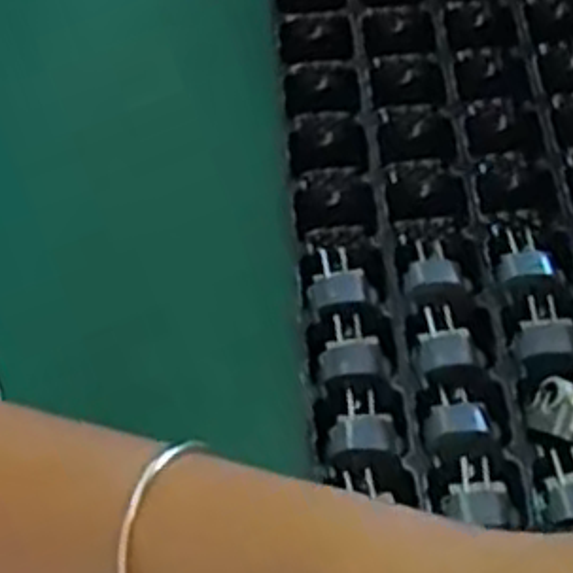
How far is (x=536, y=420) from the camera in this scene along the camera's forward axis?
0.427m

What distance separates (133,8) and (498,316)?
349mm

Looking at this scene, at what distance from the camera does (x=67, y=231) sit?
79.3 cm

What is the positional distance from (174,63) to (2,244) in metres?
0.171

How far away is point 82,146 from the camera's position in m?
0.759

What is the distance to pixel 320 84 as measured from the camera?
0.543 meters

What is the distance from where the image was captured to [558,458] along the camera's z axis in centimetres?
42.2

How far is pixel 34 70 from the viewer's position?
719 mm

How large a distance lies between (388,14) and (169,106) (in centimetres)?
22.6

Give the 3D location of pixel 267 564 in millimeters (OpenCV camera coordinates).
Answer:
(-5, 75, 318)

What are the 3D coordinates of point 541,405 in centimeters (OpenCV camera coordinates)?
(9.4, 4.4, 42.9)

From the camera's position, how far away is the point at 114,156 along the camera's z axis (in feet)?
2.520

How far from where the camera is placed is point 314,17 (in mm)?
566

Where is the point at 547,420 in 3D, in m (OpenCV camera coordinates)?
(0.096, 0.049, 0.426)

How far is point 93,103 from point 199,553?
46.3cm

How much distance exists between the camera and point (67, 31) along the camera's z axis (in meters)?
0.705
